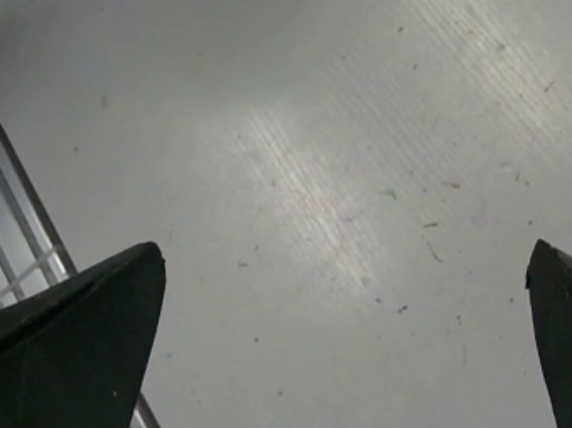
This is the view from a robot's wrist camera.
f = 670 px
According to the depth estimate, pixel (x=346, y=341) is 15.8 inches from the camera.
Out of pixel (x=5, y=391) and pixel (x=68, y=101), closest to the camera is pixel (x=5, y=391).
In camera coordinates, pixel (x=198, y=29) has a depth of 18.3 inches.
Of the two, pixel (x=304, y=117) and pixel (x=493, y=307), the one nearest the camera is pixel (x=493, y=307).
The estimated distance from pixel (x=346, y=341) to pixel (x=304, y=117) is 5.6 inches.
